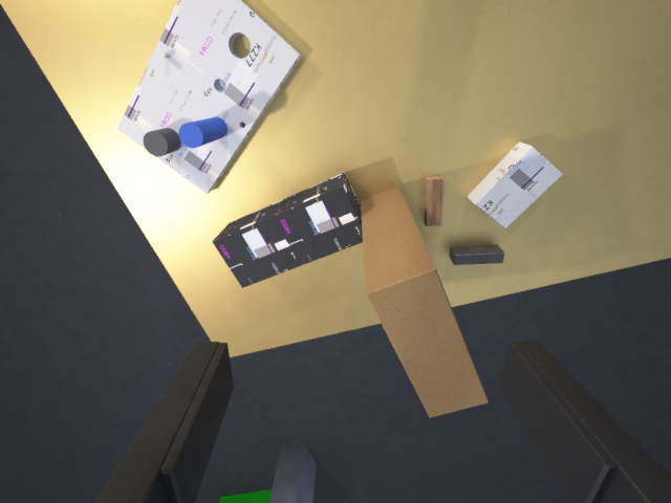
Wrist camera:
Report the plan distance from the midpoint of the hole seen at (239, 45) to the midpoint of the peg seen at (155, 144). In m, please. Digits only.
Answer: 0.129
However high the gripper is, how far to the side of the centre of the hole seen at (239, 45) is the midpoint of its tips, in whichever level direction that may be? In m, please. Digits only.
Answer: 0.153
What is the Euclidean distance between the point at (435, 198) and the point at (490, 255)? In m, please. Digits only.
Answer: 0.099
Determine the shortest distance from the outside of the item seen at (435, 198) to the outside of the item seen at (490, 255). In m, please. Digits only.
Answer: 0.038
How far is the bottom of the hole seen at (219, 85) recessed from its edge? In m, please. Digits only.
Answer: 0.006
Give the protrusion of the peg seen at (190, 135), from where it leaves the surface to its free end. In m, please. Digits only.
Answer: 0.067
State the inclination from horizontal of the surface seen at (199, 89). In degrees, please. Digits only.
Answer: 0
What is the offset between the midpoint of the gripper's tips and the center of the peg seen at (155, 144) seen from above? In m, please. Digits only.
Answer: 0.211
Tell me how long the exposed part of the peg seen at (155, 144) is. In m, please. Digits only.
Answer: 0.030
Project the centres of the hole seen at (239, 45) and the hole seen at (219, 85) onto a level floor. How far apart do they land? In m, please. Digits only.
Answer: 0.044
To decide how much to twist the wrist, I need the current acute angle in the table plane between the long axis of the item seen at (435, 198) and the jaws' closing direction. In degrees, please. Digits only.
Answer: 84
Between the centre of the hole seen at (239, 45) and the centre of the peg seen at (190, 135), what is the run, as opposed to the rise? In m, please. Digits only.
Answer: 0.084
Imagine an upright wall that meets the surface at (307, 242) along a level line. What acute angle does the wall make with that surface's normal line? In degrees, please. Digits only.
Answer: 0
